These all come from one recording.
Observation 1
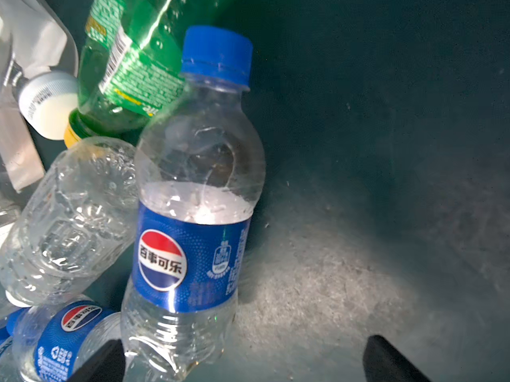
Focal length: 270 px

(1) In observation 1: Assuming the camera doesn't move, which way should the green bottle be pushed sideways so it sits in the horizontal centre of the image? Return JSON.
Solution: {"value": "right"}
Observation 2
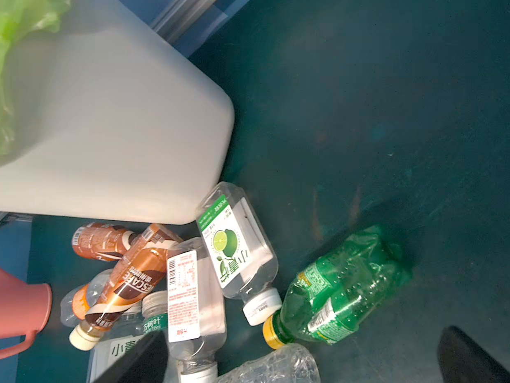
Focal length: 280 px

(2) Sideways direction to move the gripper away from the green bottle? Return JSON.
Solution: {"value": "left"}
